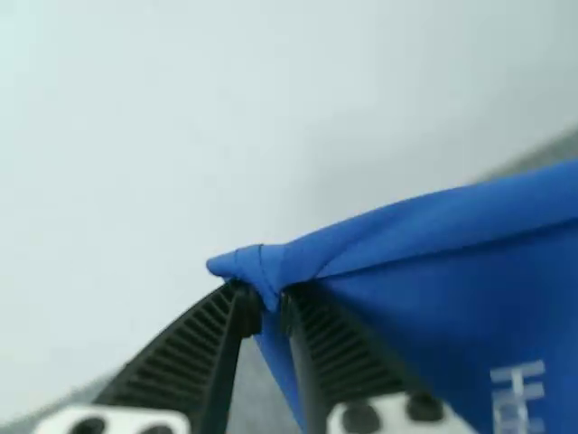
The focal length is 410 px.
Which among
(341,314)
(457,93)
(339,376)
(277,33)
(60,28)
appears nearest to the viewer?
(339,376)

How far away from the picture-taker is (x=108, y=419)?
72 millimetres

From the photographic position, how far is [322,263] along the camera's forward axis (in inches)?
5.16

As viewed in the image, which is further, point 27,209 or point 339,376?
point 27,209

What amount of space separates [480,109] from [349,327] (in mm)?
461

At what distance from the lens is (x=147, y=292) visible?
0.484 meters

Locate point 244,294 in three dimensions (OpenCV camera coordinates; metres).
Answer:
(-0.013, 0.022, 0.119)

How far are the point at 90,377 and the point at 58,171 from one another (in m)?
0.293

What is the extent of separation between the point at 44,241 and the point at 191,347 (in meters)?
0.386

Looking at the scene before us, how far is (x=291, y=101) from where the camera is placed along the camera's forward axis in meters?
0.411

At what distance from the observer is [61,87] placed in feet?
1.146

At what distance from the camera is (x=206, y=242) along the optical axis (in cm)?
47.0

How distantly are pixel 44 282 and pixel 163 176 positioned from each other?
0.175 meters

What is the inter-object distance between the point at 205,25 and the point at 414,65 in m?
0.216

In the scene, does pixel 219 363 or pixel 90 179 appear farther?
pixel 90 179

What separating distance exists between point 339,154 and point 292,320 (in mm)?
364

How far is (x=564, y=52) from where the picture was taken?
47.1cm

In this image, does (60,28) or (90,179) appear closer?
(60,28)

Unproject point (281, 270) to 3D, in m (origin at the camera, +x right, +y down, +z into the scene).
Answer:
(-0.002, 0.017, 0.131)

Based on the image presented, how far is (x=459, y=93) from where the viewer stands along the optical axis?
46.3 centimetres

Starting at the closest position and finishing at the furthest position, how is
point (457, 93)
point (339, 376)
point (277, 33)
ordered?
point (339, 376)
point (277, 33)
point (457, 93)

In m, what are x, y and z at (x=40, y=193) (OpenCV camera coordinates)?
(-0.233, -0.023, 0.387)

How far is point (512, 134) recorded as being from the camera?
519 millimetres
